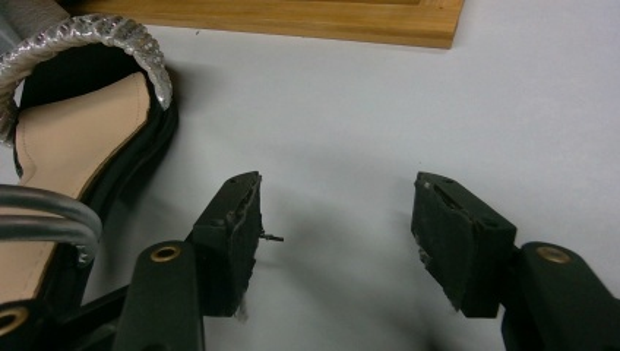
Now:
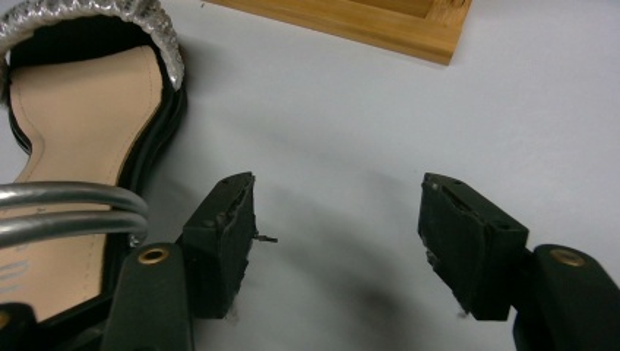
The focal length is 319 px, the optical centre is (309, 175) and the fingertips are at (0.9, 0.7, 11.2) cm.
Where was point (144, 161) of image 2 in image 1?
[117, 178]
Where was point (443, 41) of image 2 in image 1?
[441, 23]
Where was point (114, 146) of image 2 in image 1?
[90, 165]
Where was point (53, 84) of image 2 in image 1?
[54, 118]
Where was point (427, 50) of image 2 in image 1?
[424, 35]
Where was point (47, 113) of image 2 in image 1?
[44, 145]
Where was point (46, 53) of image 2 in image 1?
[51, 91]
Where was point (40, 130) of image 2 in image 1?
[35, 161]
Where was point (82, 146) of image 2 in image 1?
[64, 169]
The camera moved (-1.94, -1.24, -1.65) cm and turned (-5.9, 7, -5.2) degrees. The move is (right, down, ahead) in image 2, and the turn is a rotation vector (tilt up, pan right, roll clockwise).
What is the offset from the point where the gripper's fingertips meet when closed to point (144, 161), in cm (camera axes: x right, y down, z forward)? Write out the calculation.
Match in image 1: (117, 178)
Lens distortion: small
Corrected for the turn = (117, 178) rotated by (5.9, -7, 5.2) degrees = (60, 123)
Parallax in x = 60 - 144 = -84 px
Pixels from centre = 60 - 309 = -249 px
Depth = (focal length · move right - pixels from centre · move ahead) / parallax = (319 · (-1.94) - (-249) · (-1.65)) / (-84) = (-618.86 - 410.85) / (-84) = -1029.71 / (-84) = 12.3 cm
Right of the camera = (x - centre x) · depth / focal length = (144 - 309) · 12.3 / 319 = -6.4 cm
Down from the camera = (y - centre y) · depth / focal length = (161 - 175) · 12.3 / 319 = -0.5 cm
From the fingertips = (right, down, depth) - fingertips = (-6.4, -0.5, 12.3) - (0.9, 0.7, 11.2) = (-7.3, -1.2, 1.1) cm
If I closed now, would that point be between the fingertips? no
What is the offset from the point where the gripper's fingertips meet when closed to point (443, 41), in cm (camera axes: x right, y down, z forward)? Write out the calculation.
Match in image 1: (441, 23)
Lens distortion: small
Corrected for the turn = (441, 23) rotated by (5.9, -7, 5.2) degrees = (418, 0)
Parallax in y = 0 - 41 = -41 px
Pixels from centre = 0 - 175 = -175 px
Depth = (focal length · move down - pixels from centre · move ahead) / parallax = (319 · (-1.24) - (-175) · (-1.65)) / (-41) = (-395.56 - 288.75) / (-41) = -684.31 / (-41) = 16.7 cm
Right of the camera = (x - centre x) · depth / focal length = (443 - 309) · 16.7 / 319 = 7.0 cm
Down from the camera = (y - centre y) · depth / focal length = (41 - 175) · 16.7 / 319 = -7.0 cm
From the fingertips = (right, down, depth) - fingertips = (7.0, -7.0, 16.7) - (0.9, 0.7, 11.2) = (6.1, -7.7, 5.5) cm
If I closed now, would that point be between the fingertips? no
